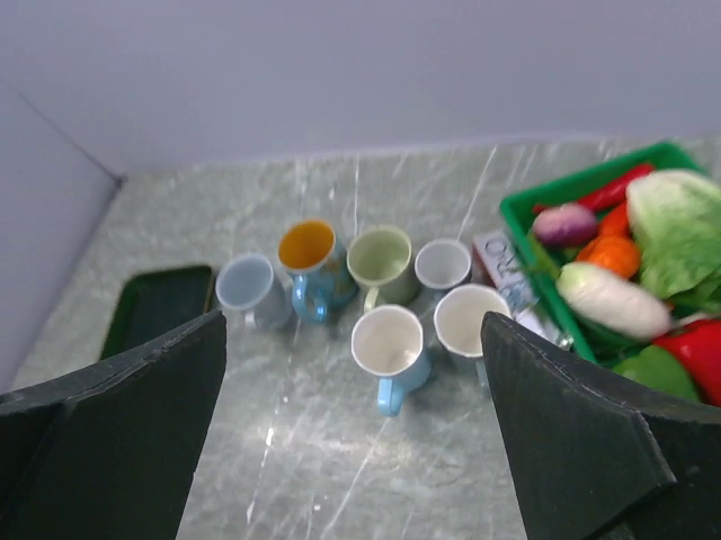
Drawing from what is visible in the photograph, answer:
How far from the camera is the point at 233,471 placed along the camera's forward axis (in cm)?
56.8

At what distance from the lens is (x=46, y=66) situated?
73.4 cm

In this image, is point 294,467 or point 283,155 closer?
point 294,467

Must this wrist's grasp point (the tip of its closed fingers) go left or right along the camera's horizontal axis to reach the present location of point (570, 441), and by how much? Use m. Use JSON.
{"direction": "right", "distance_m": 0.043}

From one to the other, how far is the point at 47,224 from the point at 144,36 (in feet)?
1.380

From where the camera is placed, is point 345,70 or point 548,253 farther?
point 345,70

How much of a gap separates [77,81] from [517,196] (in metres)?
0.755

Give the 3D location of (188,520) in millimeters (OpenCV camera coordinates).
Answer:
(-227, 319, 551)

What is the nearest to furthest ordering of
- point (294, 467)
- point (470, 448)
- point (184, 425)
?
point (184, 425) → point (470, 448) → point (294, 467)

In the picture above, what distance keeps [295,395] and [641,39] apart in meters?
0.633

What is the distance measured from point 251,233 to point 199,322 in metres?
0.669

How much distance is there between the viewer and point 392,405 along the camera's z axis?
1.551ft

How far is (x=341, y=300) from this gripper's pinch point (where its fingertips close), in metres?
0.487

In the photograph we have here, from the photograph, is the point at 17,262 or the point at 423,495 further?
the point at 17,262

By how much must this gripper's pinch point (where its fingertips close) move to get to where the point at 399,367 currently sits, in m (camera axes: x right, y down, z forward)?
(0.041, 0.099, 0.371)

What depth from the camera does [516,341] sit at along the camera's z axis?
0.373 ft

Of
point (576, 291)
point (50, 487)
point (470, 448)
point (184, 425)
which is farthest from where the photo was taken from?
point (470, 448)

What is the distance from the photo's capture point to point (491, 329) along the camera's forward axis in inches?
5.41

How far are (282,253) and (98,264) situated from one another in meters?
0.472

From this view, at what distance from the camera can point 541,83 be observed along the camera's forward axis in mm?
624

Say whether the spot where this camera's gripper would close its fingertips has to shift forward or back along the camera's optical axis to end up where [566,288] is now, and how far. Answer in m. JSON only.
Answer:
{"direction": "forward", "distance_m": 0.336}

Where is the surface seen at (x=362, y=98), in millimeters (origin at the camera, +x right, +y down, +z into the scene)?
(-11, -269, 700)

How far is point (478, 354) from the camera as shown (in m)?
0.451

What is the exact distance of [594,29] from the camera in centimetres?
54.2

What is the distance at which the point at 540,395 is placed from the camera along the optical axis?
9.8cm

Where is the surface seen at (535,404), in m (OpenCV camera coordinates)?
(0.038, 0.031, 0.101)

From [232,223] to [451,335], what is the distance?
0.489 metres
